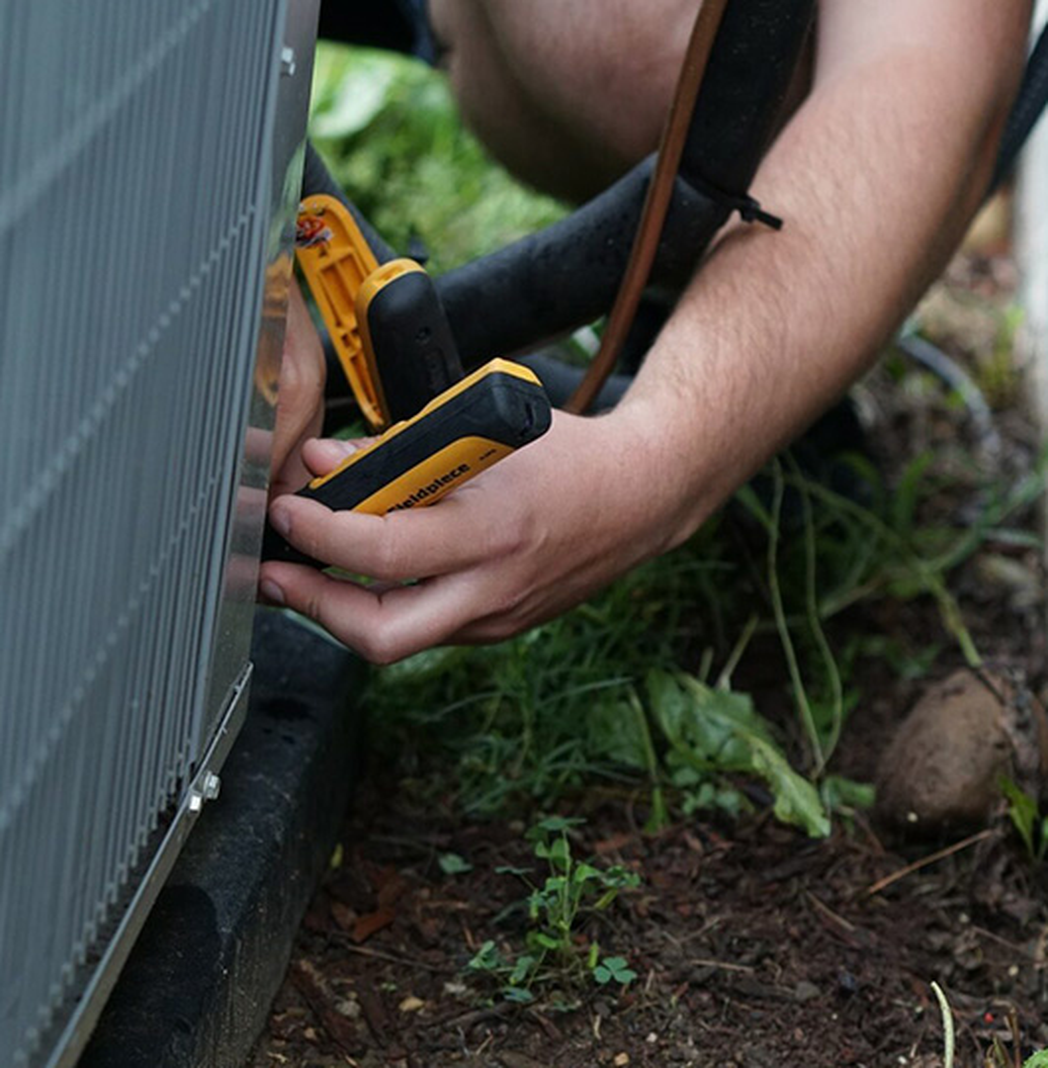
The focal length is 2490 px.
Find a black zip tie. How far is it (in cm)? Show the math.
Position in the image: (736, 204)
Edge pixels: (685, 178), (782, 226)
Size in the image = √((782 - 685)² + (226 - 178)²) = 108 px
Physical size ≈ 4.7 cm
Depth = focal length × physical size / size in the image = 2490 × 4.7 / 108 = 108.4 cm
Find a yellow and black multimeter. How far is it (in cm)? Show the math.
Position in the image: (432, 449)
Edge pixels: (263, 548), (540, 386)
Size in the image = √((540 - 263)² + (548 - 386)²) = 321 px
Physical size ≈ 11.5 cm
Depth = focal length × physical size / size in the image = 2490 × 11.5 / 321 = 89.2 cm
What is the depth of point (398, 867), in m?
1.11
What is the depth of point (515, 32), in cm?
124.7
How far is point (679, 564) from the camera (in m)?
1.28
